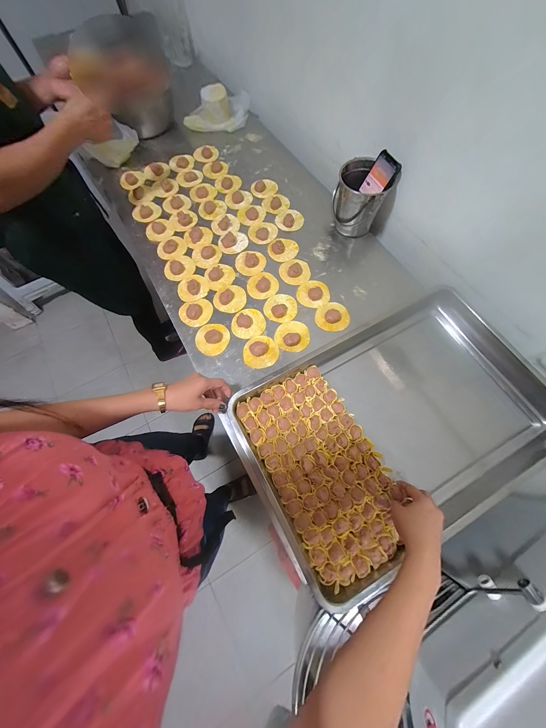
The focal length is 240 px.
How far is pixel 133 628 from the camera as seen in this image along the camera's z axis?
0.532 feet

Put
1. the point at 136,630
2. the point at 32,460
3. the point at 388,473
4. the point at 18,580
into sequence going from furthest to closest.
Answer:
the point at 388,473, the point at 32,460, the point at 136,630, the point at 18,580

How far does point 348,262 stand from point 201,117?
27.80 inches

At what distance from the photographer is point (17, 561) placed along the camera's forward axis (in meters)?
0.144

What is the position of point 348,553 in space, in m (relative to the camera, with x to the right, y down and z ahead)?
(0.128, 0.319, 0.409)

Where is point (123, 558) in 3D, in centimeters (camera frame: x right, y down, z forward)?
(-11.8, 15.3, 19.1)

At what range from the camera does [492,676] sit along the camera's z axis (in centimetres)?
32.2

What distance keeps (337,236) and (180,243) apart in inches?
17.48

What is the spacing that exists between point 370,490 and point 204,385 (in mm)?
353

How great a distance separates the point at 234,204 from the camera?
0.736m

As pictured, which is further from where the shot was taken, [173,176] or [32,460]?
[173,176]

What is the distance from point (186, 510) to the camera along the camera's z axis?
1.207ft

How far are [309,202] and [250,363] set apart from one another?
52.9cm

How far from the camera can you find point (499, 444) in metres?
0.486

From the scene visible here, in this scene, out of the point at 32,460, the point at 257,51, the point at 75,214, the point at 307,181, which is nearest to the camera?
the point at 32,460

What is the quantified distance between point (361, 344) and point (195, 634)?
1.250 meters

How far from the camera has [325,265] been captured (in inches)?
25.63

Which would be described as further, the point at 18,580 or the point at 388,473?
the point at 388,473

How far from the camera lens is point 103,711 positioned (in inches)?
5.27

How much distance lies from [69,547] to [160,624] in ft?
0.283

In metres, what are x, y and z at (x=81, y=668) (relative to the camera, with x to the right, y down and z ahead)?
(-0.107, 0.170, 0.136)

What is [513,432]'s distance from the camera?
1.612ft
